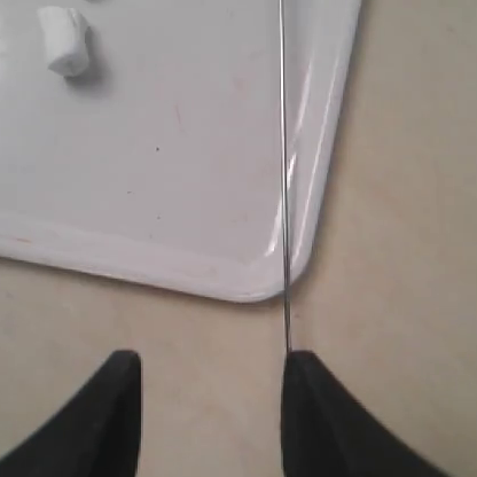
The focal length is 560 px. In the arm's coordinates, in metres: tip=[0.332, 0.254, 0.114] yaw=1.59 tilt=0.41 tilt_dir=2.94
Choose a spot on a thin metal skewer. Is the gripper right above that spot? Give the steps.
Thin metal skewer: pixel (286, 313)
Going straight down, the gripper lands at: (181, 323)
Offset right in the image ≈ 0.048 m
Offset up in the image ≈ 0.004 m
Image right, in the arm's axes = (cos(yaw), sin(yaw)) = (cos(1.59), sin(1.59)) = (-0.019, 1.000)
Image up, in the arm's axes = (-sin(yaw), cos(yaw)) = (-1.000, -0.019)
Move = offset right × image right + offset up × image up = 0.048 × (-0.019, 1.000) + 0.004 × (-1.000, -0.019) = (-0.005, 0.048) m
Goal = tip + move = (0.332, 0.254) + (-0.005, 0.048) = (0.327, 0.302) m
Length of the move = √((-0.005)² + 0.048²) = 0.048 m
Lined up (within 0.02 m)? 0.048 ≥ 0.02, so no
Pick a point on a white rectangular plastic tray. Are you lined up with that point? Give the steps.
White rectangular plastic tray: pixel (133, 172)
Going straight down, the gripper lands at: (181, 323)
Offset right in the image ≈ -0.023 m
Offset up in the image ≈ 0.066 m
Image right, in the arm's axes = (cos(yaw), sin(yaw)) = (cos(1.59), sin(1.59)) = (-0.019, 1.000)
Image up, in the arm's axes = (-sin(yaw), cos(yaw)) = (-1.000, -0.019)
Move = offset right × image right + offset up × image up = -0.023 × (-0.019, 1.000) + 0.066 × (-1.000, -0.019) = (-0.066, -0.024) m
Goal = tip + move = (0.332, 0.254) + (-0.066, -0.024) = (0.266, 0.230) m
Length of the move = √((-0.066)² + (-0.024)²) = 0.070 m
Lined up (within 0.02 m)? 0.070 ≥ 0.02, so no
